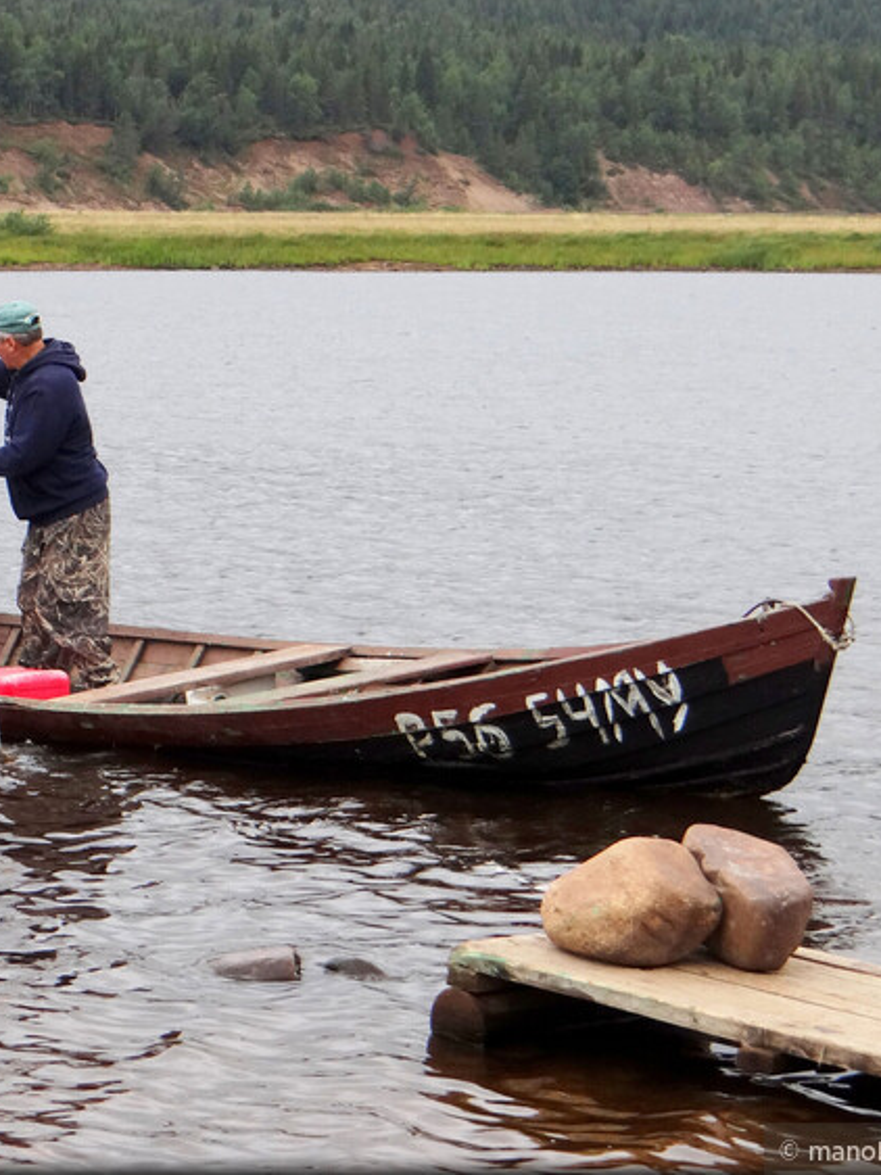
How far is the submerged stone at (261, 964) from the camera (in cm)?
1003.9
